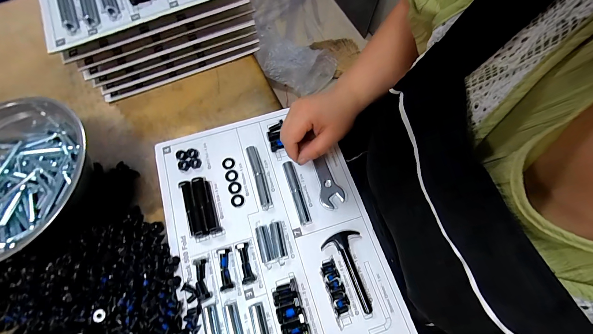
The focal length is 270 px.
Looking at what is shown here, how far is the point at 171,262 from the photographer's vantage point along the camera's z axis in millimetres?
357

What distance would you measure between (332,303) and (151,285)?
231mm

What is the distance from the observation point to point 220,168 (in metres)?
0.418

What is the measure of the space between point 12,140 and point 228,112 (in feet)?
0.985

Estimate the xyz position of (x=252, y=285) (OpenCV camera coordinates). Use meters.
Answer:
(-0.059, 0.157, 0.358)

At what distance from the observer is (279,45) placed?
132.0cm

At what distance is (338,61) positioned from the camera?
1.316 metres

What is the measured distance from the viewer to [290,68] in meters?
1.299

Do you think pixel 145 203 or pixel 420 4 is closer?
pixel 420 4

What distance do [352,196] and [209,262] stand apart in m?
0.222

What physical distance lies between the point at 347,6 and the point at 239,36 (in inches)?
43.35

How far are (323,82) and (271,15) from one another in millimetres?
596

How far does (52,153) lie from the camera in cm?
37.5

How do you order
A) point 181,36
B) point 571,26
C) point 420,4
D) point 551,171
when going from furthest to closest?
point 181,36
point 420,4
point 551,171
point 571,26

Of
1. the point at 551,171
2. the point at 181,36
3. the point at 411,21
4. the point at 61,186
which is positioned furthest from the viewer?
the point at 181,36

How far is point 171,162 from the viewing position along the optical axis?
0.418 metres

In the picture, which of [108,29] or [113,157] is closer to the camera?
[108,29]

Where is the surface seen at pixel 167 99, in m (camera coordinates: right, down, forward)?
(-0.230, -0.121, 0.480)

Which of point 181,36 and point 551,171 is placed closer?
point 551,171

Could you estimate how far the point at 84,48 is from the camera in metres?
0.379

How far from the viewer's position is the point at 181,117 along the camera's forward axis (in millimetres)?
462

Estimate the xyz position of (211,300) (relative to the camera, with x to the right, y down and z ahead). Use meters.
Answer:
(-0.110, 0.174, 0.351)

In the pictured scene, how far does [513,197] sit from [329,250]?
24.6 cm
